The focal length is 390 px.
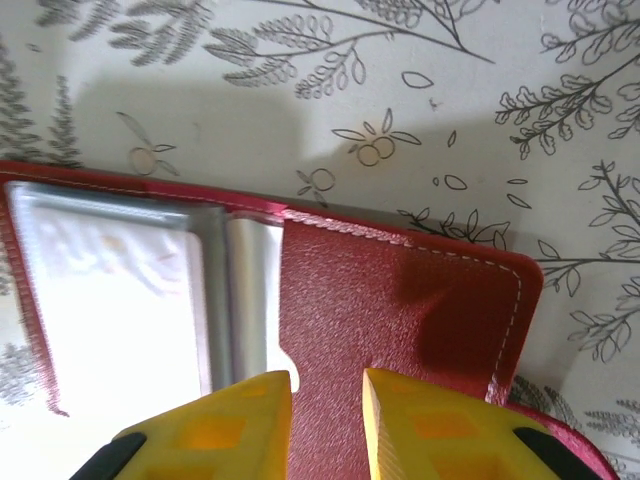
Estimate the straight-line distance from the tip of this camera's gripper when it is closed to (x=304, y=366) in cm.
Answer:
1.8

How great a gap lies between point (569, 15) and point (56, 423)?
0.759 feet

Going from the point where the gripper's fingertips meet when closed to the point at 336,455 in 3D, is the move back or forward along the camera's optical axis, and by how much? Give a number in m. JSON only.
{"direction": "forward", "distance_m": 0.025}

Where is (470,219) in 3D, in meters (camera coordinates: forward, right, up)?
(0.089, 0.034, 0.005)

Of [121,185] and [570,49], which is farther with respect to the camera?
[121,185]

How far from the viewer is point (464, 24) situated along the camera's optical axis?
0.075m

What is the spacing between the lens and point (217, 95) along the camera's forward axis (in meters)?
0.095

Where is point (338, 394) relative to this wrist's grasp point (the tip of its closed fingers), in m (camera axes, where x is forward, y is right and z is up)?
(0.017, 0.003, -0.008)

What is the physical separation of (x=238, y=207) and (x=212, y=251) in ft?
0.043

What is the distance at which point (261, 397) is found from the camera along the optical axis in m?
0.076

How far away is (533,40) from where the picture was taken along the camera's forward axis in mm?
73

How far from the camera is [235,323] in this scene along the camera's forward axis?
0.365 ft

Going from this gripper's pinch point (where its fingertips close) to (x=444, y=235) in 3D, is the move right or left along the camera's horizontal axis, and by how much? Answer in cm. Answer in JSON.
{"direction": "right", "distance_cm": 2.8}

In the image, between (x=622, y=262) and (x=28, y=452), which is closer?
(x=622, y=262)

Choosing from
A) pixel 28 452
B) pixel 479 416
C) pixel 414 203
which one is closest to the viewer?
pixel 479 416

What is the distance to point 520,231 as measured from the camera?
87mm

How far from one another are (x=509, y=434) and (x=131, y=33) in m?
0.117

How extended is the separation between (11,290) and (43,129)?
0.234ft

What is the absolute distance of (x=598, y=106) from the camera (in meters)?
0.074

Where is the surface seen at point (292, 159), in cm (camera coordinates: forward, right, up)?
(9.6, -0.7, 2.0)

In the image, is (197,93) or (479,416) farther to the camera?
(197,93)

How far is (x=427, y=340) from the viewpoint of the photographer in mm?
94

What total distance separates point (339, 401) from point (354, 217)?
0.054 m

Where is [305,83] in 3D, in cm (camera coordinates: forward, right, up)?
(8.8, -0.4, 3.5)

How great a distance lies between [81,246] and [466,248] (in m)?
0.101

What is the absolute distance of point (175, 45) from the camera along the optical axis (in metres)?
0.093

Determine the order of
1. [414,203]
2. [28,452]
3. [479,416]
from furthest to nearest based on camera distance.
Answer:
[28,452]
[414,203]
[479,416]
